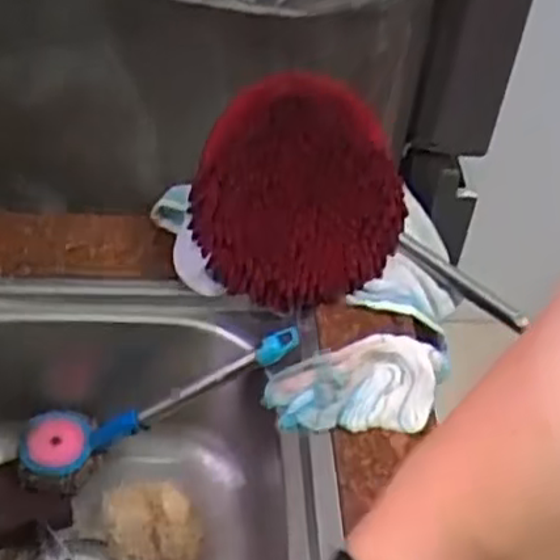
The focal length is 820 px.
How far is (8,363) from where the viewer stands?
2.314 ft

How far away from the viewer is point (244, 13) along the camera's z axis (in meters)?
0.67

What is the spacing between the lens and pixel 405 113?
2.413ft

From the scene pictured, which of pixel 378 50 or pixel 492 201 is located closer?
pixel 378 50

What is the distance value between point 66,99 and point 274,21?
23.3 centimetres

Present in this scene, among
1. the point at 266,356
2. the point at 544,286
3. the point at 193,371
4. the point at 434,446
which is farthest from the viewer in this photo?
the point at 544,286

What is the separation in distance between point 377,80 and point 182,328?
269 mm

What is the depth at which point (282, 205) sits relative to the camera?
26.30 inches

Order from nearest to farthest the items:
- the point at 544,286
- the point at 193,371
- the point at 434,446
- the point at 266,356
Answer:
the point at 434,446 < the point at 266,356 < the point at 193,371 < the point at 544,286

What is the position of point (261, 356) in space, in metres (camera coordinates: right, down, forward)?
(-0.015, 0.061, 0.648)

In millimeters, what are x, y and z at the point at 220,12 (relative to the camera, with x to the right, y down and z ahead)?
(-48, -216, 665)

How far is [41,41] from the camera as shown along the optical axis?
697 mm

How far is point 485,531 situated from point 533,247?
0.57 metres

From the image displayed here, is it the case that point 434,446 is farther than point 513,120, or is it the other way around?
point 513,120

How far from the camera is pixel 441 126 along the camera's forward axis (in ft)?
2.44

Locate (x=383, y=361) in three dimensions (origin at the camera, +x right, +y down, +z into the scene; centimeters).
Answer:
(7.8, 6.2, 62.2)

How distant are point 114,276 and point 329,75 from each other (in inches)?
9.77

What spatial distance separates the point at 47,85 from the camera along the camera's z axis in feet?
2.53

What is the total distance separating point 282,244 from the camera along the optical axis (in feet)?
2.21

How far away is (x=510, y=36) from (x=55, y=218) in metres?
0.42

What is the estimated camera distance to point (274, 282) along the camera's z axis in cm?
67.4

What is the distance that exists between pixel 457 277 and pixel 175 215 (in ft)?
0.88

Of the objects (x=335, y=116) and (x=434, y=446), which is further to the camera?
(x=335, y=116)
